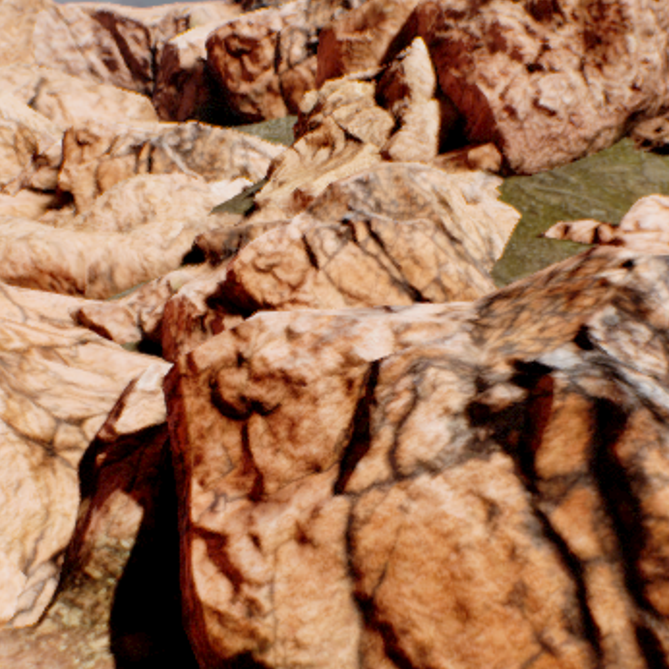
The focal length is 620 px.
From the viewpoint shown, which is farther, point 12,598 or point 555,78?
point 555,78

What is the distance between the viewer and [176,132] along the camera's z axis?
3830cm

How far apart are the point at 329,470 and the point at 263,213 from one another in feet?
40.9

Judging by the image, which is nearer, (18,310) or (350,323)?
(350,323)

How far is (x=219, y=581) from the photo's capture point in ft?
22.8

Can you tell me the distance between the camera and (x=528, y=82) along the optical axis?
710 inches

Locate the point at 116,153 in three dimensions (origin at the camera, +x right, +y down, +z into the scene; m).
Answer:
(-13.18, -10.73, 37.47)

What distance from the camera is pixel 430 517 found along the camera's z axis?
254 inches

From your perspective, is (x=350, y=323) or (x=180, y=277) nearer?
(x=350, y=323)

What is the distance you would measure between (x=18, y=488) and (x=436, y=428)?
7052mm

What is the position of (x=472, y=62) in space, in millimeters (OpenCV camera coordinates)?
(4040, -7994, 19423)

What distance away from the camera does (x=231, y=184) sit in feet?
76.9

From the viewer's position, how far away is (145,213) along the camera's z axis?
2041 cm

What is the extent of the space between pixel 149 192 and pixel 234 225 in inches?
175

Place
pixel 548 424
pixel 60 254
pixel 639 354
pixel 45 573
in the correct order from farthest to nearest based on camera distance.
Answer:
pixel 60 254 → pixel 45 573 → pixel 639 354 → pixel 548 424

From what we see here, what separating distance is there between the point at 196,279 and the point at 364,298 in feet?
17.2

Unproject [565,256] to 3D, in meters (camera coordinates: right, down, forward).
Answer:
(5.43, -1.79, 15.25)

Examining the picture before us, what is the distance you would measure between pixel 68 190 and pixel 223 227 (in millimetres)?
22811

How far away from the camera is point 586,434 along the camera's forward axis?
6.19 metres

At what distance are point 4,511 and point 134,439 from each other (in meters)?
2.36

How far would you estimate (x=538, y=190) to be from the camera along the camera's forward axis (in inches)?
674

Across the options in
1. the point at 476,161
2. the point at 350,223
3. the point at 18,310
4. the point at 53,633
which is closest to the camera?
the point at 53,633

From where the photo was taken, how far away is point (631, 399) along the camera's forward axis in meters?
6.12
